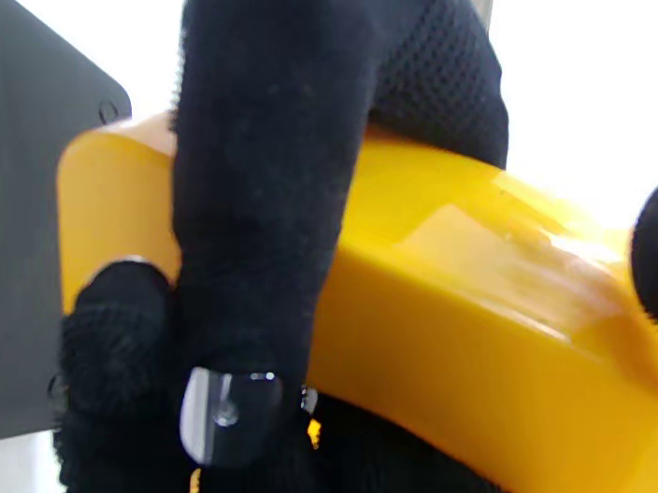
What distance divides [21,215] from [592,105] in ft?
2.260

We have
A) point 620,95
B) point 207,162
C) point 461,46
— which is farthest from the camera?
point 620,95

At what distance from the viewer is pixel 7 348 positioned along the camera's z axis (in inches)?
7.62

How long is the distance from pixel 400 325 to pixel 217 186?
35mm

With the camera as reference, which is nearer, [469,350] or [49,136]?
[469,350]

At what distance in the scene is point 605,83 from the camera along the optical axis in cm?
67.6

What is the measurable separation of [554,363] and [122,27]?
283 mm

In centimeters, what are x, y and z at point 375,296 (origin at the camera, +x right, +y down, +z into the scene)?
(0.7, 0.8, 7.9)

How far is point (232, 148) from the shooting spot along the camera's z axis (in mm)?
75

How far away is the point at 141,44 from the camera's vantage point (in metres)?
0.296

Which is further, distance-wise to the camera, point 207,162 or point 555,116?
point 555,116

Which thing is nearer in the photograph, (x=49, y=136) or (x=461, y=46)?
(x=461, y=46)

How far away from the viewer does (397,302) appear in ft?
0.256

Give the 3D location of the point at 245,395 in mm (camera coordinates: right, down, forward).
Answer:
(-11, 20, 68)

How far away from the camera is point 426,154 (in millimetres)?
118

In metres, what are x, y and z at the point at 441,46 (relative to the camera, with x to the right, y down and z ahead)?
(0.025, -0.043, 0.111)

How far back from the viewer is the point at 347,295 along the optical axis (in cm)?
8.1

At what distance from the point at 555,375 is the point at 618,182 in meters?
0.652

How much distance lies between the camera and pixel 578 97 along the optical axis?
2.232ft

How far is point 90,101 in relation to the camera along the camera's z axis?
9.00 inches

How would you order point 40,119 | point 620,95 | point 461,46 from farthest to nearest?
point 620,95
point 40,119
point 461,46

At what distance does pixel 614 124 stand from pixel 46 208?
67.5 cm

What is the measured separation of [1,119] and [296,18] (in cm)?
15.6
